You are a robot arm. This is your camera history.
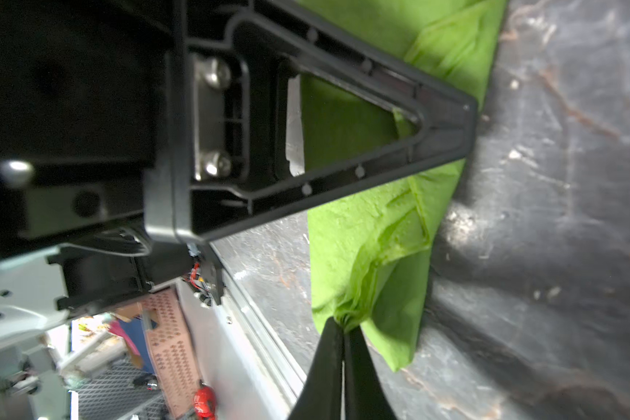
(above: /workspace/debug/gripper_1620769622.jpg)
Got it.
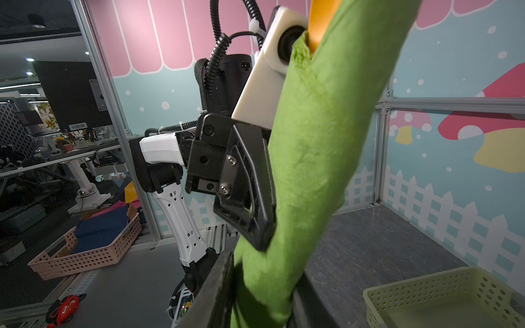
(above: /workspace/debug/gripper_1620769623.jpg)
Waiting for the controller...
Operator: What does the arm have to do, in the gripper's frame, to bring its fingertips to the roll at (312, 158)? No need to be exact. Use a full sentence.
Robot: The displacement from the fingertips to the roll at (312, 158) in the end-effector frame is 19 mm right, 60 mm up and 8 mm back.
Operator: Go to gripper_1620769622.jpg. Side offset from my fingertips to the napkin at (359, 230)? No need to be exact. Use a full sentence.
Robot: The left/right gap between the gripper fingers and the napkin at (359, 230) measures 9 mm right.
